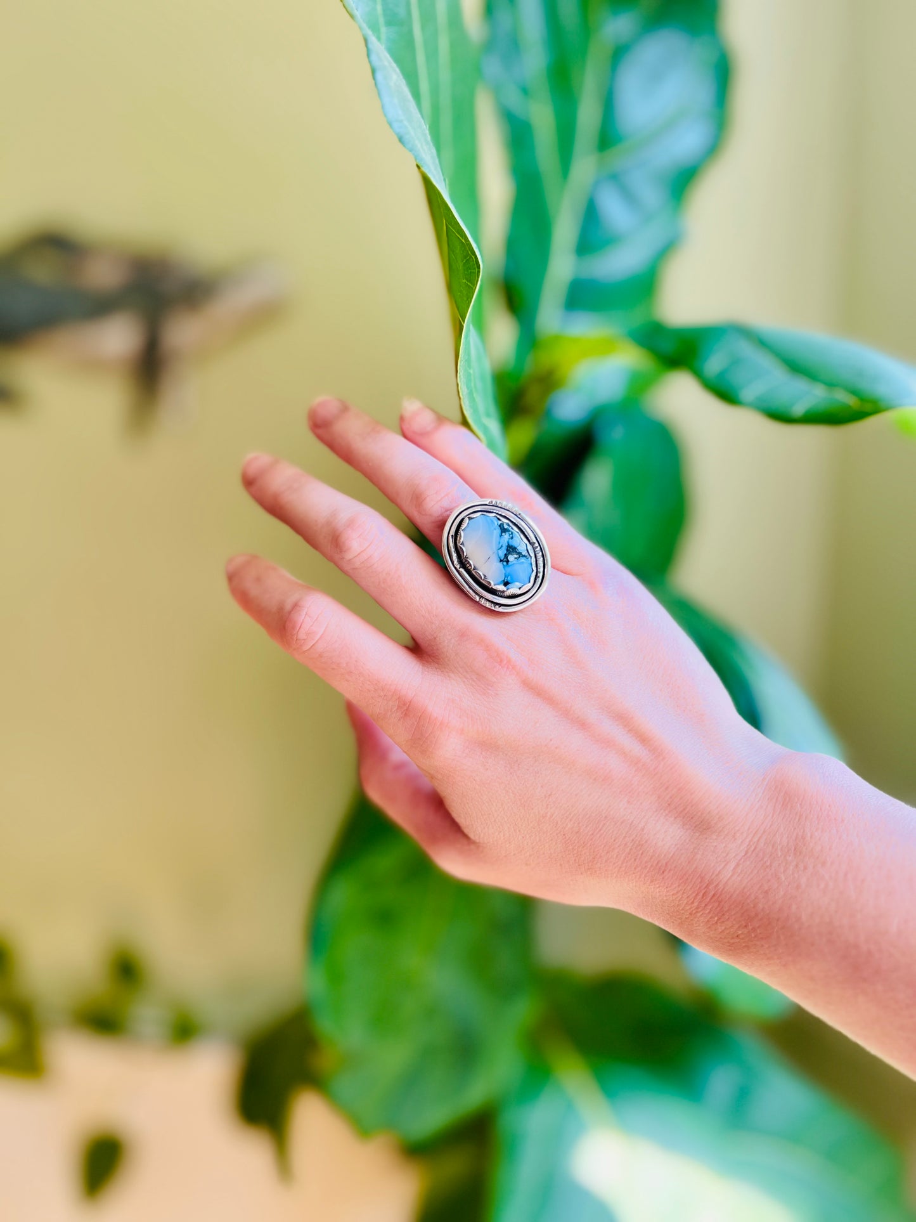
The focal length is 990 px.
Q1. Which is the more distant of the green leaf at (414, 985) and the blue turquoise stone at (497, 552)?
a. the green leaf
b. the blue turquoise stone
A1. a

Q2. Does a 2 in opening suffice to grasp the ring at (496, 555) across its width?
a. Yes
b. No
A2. a

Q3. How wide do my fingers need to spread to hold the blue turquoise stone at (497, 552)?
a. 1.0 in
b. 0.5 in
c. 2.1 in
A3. b

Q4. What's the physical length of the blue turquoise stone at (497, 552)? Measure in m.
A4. 0.020 m

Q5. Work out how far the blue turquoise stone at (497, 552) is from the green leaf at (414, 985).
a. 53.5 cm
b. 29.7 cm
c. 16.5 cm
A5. c

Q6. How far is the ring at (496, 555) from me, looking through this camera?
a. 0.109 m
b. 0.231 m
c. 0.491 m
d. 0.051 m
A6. b

